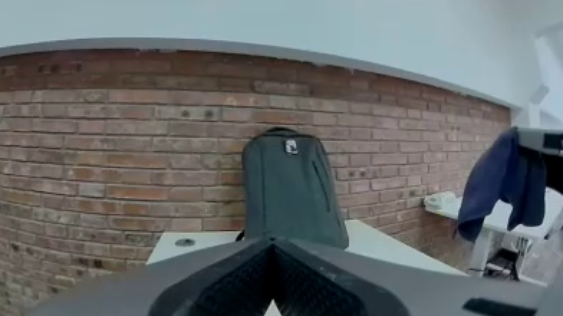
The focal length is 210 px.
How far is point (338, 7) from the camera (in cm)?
73.9
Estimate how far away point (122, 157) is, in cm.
69.8
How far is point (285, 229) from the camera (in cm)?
53.2
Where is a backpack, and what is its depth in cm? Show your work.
Location: (289, 187)
Opposite edges: (246, 189), (334, 187)
Span in pixels = sqrt((334 - 246)^2 + (189 - 187)^2) = 88 px
Physical span ≈ 26.2 cm
Distance from the camera = focal length * physical span / span in pixels = 210 * 26.2 / 88 = 62.5 cm
